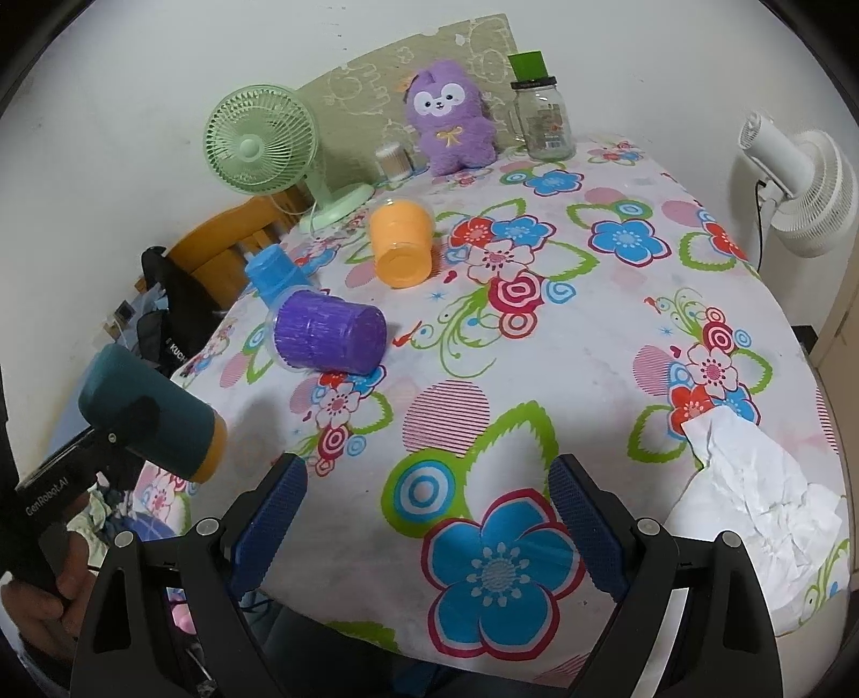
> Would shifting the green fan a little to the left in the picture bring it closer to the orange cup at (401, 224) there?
no
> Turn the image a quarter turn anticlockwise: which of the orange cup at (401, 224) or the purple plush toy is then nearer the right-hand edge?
the orange cup
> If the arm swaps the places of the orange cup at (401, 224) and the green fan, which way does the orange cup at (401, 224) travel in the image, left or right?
left
